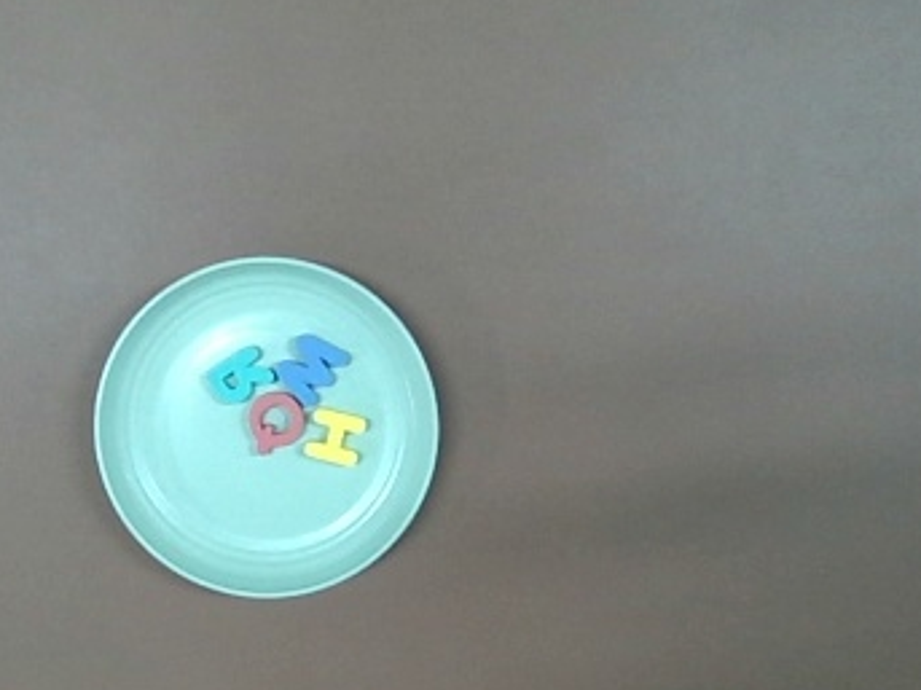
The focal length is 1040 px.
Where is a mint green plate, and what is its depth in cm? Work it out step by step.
Pixel: (253, 524)
Endpoints: (95, 428), (436, 428)
Span in pixels = 436 - 95 = 341 px
Actual span ≈ 19.8 cm
Distance = focal length · actual span / span in pixels = 1040 · 19.8 / 341 = 60.4 cm
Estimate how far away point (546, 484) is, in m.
0.637
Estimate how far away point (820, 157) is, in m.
0.609
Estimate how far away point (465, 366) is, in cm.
62.5
